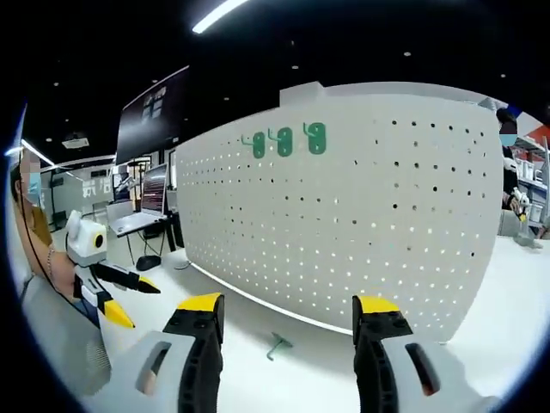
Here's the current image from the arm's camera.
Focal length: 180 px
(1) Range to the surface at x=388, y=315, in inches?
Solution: The surface at x=388, y=315 is at a depth of 2.7 in.
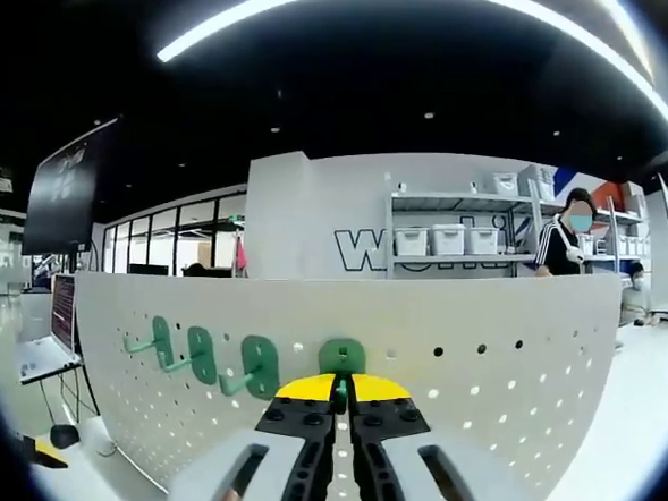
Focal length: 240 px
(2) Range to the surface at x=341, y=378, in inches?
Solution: The surface at x=341, y=378 is at a depth of 4.4 in.
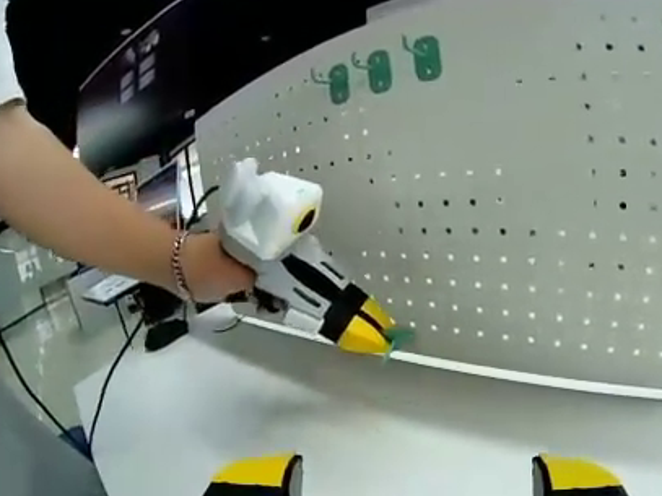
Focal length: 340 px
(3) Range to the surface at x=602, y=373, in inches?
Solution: The surface at x=602, y=373 is at a depth of 8.8 in.
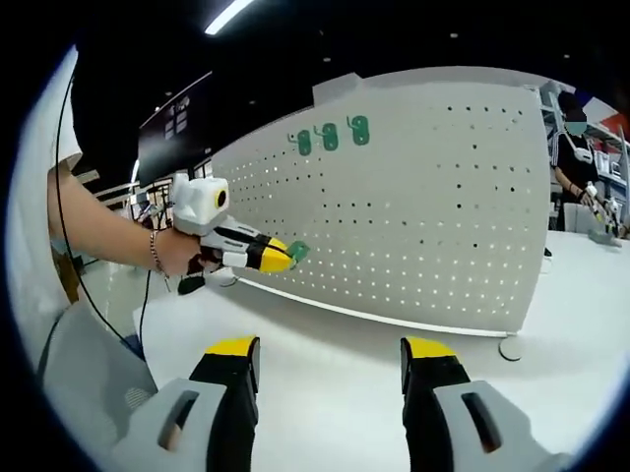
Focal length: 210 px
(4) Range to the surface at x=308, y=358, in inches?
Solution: The surface at x=308, y=358 is at a depth of 11.0 in.
